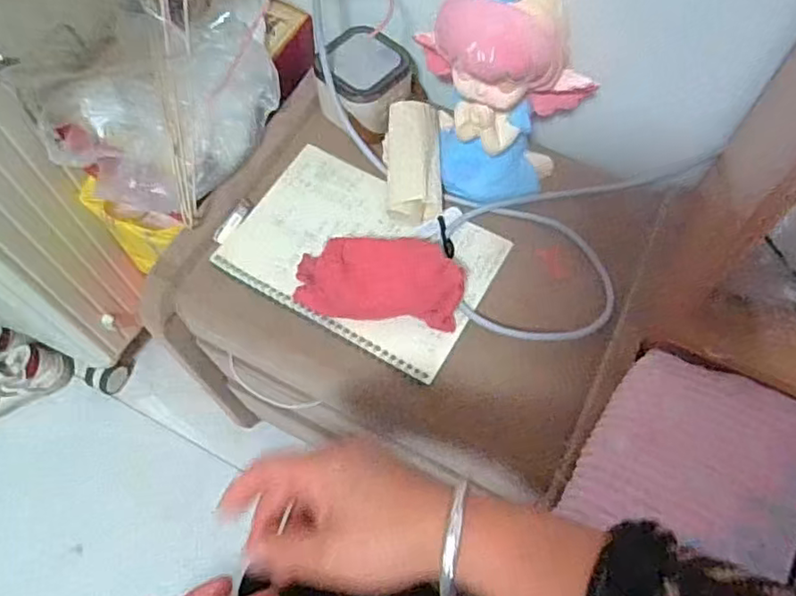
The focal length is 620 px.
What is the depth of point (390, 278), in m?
0.54
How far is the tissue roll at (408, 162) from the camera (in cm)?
62.3
